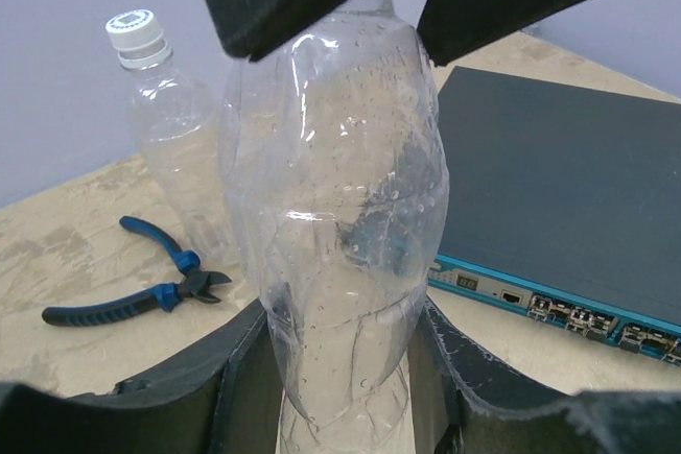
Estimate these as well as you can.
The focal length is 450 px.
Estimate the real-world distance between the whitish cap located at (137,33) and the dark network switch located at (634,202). Just about 39.3 cm.
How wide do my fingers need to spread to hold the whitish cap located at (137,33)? It's about 3.0 cm across.
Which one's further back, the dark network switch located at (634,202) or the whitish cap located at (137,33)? The dark network switch is more distant.
